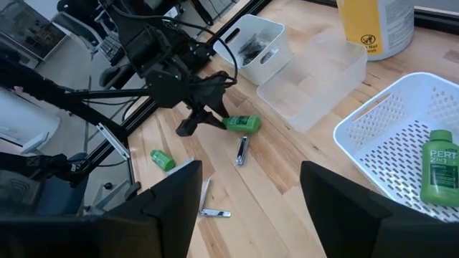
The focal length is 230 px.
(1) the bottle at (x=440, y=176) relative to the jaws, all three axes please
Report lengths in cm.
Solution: Right 25.1 cm, down 9.7 cm, forward 15.0 cm
